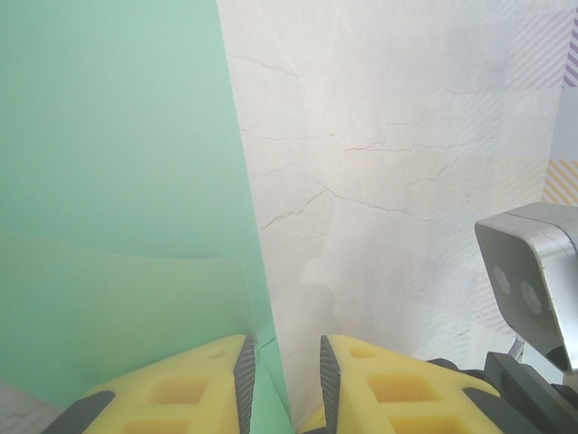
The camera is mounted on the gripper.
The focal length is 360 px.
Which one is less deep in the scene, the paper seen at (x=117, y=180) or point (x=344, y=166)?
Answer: The paper seen at (x=117, y=180)
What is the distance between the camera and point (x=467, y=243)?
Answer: 23.6 cm
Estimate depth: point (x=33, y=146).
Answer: 5.9 cm
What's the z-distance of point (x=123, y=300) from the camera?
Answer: 7.5 cm
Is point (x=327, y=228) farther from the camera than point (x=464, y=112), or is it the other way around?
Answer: Point (x=464, y=112)
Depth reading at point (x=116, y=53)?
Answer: 6.4 cm
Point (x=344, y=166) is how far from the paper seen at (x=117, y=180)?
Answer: 7.5 cm
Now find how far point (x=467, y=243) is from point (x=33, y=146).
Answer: 24.4 cm
